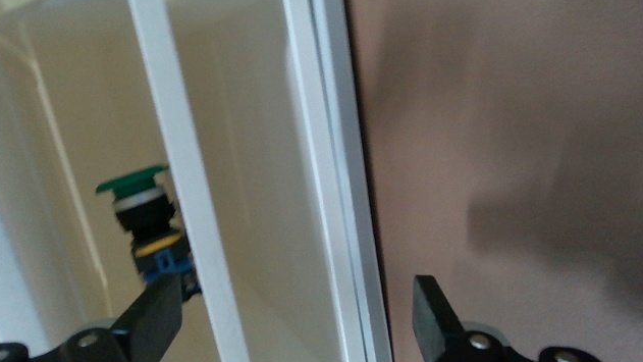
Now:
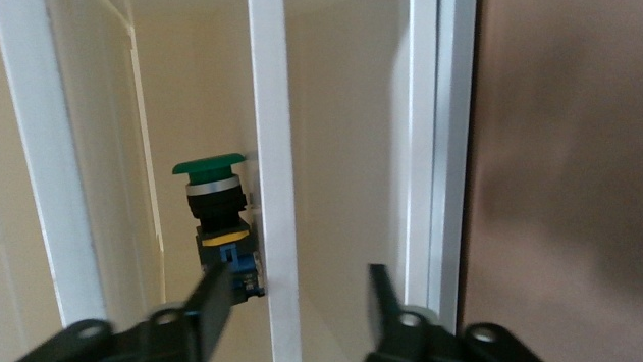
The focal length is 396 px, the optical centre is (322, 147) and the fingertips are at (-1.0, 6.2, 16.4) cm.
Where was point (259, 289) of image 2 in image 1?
[198, 286]
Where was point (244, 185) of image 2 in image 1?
[170, 193]
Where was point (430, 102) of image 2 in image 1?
[320, 93]
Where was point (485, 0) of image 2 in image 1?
out of view
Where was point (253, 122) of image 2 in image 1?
[160, 128]
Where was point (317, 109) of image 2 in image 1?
[234, 117]
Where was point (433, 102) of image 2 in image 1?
[323, 92]
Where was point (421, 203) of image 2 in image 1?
[329, 184]
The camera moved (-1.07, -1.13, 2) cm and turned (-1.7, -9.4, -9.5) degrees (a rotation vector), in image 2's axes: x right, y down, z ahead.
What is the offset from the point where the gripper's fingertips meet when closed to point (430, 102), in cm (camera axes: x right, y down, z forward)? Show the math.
Same point in image 1: (320, 93)
Lens distortion: small
Without the rotation = (320, 93) rotated by (1.7, 9.4, 9.5) degrees = (396, 86)
Disparity in x = 396 - 430 = -34 px
Pixels from centre = 396 - 322 = 74 px
Depth = (focal length * move right - pixels from centre * move ahead) / disparity = (396 * (-1.07) - 74 * 2) / (-34) = (-423.72 - 148) / (-34) = -571.72 / (-34) = 16.8 cm
Right of the camera = (x - centre x) * depth / focal length = (430 - 322) * 16.8 / 396 = 4.6 cm
Down from the camera = (y - centre y) * depth / focal length = (102 - 147) * 16.8 / 396 = -1.9 cm
Offset = (right, down, depth) - fingertips = (4.6, -1.9, 16.8) - (-1.0, 6.2, 16.4) = (5.6, -8.1, 0.4) cm
Is that point where the fingertips would close? no
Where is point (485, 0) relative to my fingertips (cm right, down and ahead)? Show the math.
Same point in image 1: out of view, so can't triangulate
Estimated depth ≈ 16.1 cm
Right of the camera = (x - centre x) * depth / focal length = (485 - 322) * 16.1 / 396 = 6.6 cm
Down from the camera = (y - centre y) * depth / focal length = (0 - 147) * 16.1 / 396 = -6.0 cm
Offset = (right, down, depth) - fingertips = (6.6, -6.0, 16.1) - (-1.0, 6.2, 16.4) = (7.6, -12.2, -0.3) cm
Is that point where the fingertips would close? no
